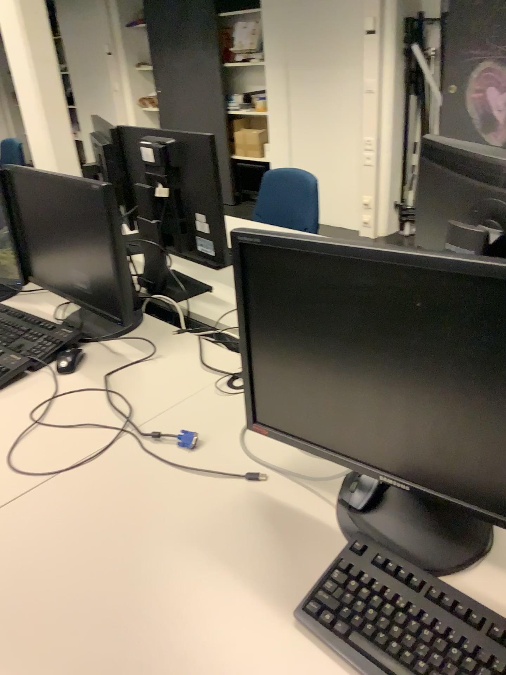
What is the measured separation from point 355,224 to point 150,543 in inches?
151

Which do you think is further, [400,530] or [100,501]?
[100,501]

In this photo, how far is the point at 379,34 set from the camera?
380cm

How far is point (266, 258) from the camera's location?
0.83 m

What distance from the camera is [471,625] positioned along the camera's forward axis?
716 mm

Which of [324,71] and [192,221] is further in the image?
[324,71]

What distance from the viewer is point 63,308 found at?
178 cm

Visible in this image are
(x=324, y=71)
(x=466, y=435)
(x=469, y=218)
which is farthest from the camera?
(x=324, y=71)

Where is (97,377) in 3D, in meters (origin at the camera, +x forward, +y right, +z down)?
(1.41, -0.39, 0.12)

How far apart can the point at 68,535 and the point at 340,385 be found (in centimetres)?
53

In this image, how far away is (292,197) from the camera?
243cm

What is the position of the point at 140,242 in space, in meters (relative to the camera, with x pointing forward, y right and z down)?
(1.84, -0.37, -0.29)

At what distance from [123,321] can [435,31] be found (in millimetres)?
3288

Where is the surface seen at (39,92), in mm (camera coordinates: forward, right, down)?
(3203, -1218, -1363)

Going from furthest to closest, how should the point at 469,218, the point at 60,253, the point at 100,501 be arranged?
the point at 60,253 → the point at 469,218 → the point at 100,501

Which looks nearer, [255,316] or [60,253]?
[255,316]

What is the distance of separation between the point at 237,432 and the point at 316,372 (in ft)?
1.21

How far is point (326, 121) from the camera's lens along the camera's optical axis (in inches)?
172

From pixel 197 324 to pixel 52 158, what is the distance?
7.18ft

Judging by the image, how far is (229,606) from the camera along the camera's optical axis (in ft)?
2.65

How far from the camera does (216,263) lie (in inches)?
79.6

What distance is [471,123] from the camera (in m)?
3.61

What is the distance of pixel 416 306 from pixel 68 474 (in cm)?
75
